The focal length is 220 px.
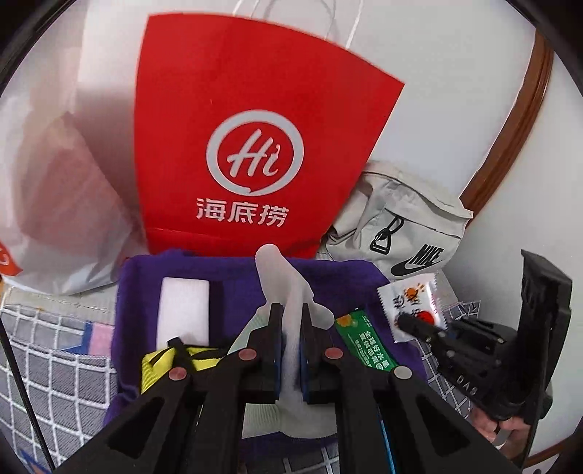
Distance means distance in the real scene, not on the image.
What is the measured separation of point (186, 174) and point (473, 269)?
716 millimetres

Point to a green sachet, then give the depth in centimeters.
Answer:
(364, 343), 26.3 centimeters

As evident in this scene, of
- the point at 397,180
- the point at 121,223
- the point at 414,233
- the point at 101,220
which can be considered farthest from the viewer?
the point at 414,233

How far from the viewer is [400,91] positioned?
0.493ft

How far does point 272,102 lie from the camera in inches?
5.74

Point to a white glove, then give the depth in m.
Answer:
(281, 284), 0.116 m

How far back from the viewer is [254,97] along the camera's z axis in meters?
0.14

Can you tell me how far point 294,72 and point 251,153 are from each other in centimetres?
7.9

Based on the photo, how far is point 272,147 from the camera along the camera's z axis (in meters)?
0.18

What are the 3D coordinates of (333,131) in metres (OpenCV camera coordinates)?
(0.041, -0.108, 0.176)

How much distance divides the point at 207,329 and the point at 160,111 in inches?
7.69

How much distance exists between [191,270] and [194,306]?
0.152 ft

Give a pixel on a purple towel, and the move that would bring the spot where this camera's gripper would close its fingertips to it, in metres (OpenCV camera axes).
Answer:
[226, 270], offset (-0.070, -0.016, 0.118)

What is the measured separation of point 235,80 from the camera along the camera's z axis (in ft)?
0.42

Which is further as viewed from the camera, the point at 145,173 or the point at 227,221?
the point at 227,221

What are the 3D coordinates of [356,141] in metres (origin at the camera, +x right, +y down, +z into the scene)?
(0.065, -0.107, 0.187)

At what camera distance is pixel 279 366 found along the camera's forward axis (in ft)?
0.25

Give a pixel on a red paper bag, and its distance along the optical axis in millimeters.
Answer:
(255, 146), 173 millimeters

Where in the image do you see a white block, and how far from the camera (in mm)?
(186, 310), 194 mm

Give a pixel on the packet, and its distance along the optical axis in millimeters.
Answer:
(412,303), 188 millimeters

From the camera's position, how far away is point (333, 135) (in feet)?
0.59

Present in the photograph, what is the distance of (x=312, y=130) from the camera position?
0.562 ft

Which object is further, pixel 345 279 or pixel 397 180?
pixel 345 279
